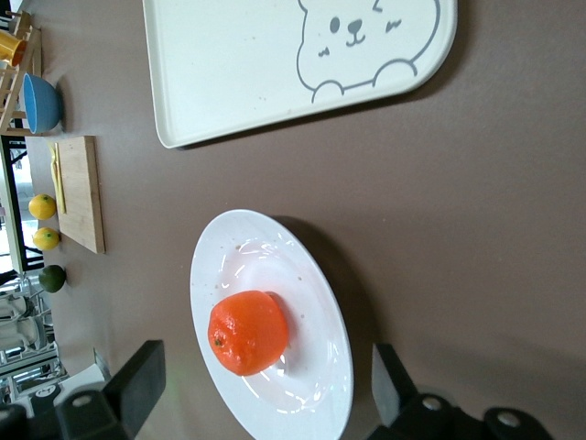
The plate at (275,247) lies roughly 15.8 cm from the fingertips.
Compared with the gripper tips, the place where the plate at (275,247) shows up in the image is higher.
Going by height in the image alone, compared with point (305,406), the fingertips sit higher.
